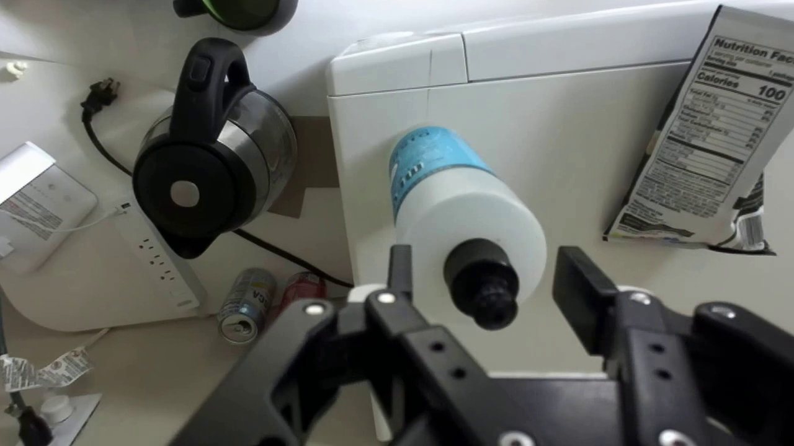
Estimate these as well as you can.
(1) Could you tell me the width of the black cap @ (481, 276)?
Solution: 2.6 centimeters
